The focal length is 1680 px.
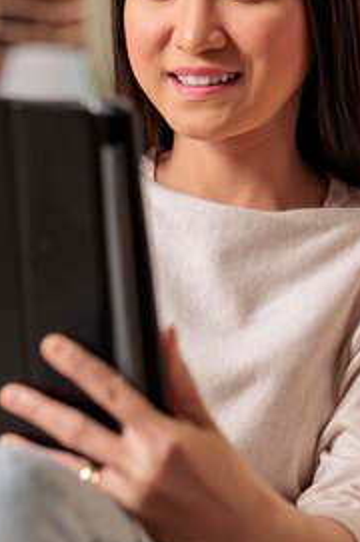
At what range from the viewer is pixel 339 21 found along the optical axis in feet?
4.63

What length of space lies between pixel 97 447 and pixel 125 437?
0.8 inches

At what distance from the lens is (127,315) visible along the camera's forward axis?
40.4 inches

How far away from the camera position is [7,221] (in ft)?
3.41

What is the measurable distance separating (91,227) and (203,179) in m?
0.47

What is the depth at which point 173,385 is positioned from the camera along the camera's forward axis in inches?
41.7

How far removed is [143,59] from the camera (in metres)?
1.42

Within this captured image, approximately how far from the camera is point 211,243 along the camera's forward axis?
1.43 m

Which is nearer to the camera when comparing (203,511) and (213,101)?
(203,511)

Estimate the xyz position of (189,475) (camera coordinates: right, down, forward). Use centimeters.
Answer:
(1, 12, 102)

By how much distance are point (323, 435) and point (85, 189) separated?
16.2 inches

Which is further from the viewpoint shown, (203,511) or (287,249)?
(287,249)

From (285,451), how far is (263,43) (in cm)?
33

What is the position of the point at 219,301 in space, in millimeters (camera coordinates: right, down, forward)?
(33, 25, 1409)

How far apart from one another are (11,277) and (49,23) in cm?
442

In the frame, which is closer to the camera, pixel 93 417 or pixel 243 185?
pixel 93 417

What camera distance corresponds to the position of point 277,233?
4.66ft

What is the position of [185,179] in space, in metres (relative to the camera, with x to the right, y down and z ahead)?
(0.00, -0.08, 1.50)

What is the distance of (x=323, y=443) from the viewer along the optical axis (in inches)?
52.6

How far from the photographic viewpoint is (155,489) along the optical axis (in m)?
1.02

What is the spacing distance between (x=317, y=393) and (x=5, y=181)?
416 millimetres
